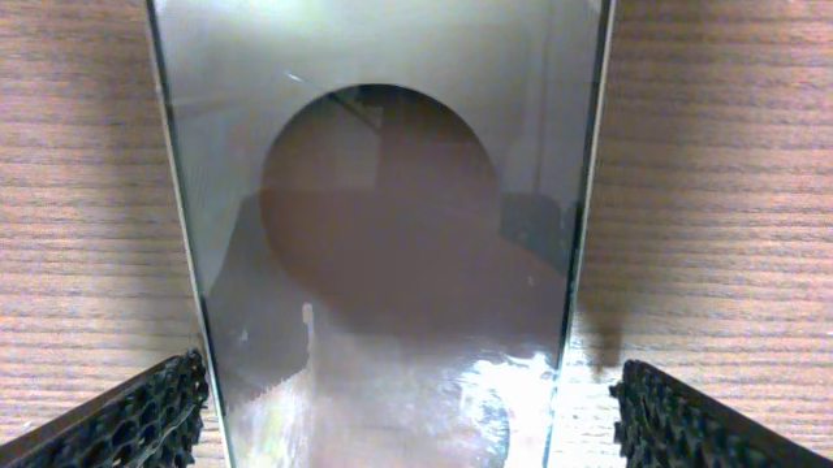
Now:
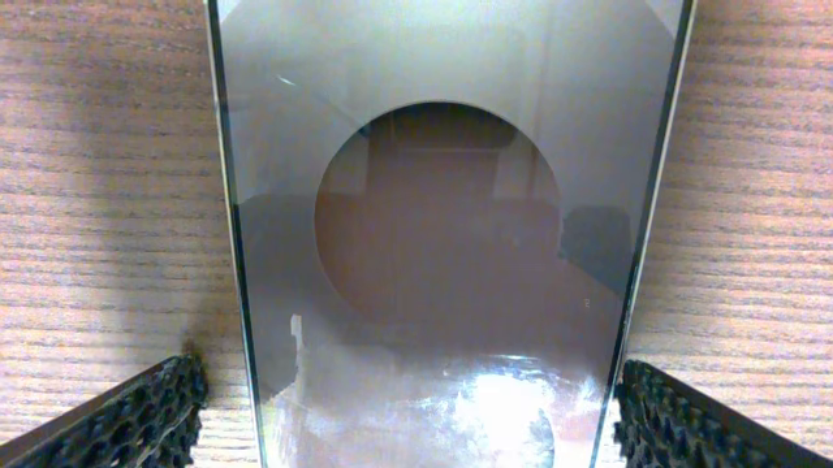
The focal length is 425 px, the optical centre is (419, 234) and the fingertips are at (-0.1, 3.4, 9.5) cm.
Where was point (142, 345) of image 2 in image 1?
[158, 334]
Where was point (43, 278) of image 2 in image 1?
[58, 268]
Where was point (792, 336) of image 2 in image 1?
[749, 313]
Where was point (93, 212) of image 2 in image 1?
[103, 202]
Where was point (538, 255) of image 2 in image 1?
[484, 235]
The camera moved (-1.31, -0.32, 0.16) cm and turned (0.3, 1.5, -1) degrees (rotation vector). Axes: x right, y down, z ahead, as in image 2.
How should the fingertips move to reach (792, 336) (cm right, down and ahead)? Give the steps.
Same point in image 1: (749, 313)
Lens distortion: small
With the camera's turn undone = (749, 313) rotated by (-0.3, -1.5, 1) degrees = (730, 319)
Parallax in x = 730 − 792 = -62 px
Pixels from centre = 730 − 419 = 311 px
Depth = (focal length × move right − pixels from centre × move ahead) ÷ parallax = (425 × (-1.31) − 311 × 0.16) ÷ (-62) = (-556.75 − 49.76) ÷ (-62) = -606.51 ÷ (-62) = 9.8 cm
Right of the camera = (x − centre x) × depth ÷ focal length = (792 − 419) × 9.8 ÷ 425 = 8.6 cm
Down from the camera = (y − centre y) × depth ÷ focal length = (336 − 234) × 9.8 ÷ 425 = 2.4 cm
From the fingertips = (right, down, depth) − fingertips = (8.6, 2.4, 9.8) − (-0.1, 3.4, 9.5) = (8.7, -1.0, 0.3) cm
If I closed now, would that point be between the fingertips? no
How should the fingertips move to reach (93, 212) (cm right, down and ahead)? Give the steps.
Same point in image 1: (103, 202)
Lens distortion: small
With the camera's turn undone = (103, 202) rotated by (-0.3, -1.5, 1) degrees = (86, 198)
Parallax in y = 198 − 212 = -14 px
Pixels from centre = 198 − 234 = -36 px
Depth = (focal length × move down − pixels from centre × move ahead) ÷ parallax = (425 × (-0.32) − (-36) × 0.16) ÷ (-14) = (-136 − (-5.76)) ÷ (-14) = -130.24 ÷ (-14) = 9.3 cm
Right of the camera ≈ -7.3 cm
Down from the camera ≈ -0.5 cm
From the fingertips = (right, down, depth) − fingertips = (-7.3, -0.5, 9.3) − (-0.1, 3.4, 9.5) = (-7.2, -3.9, -0.2) cm
If I closed now, would that point be between the fingertips? no
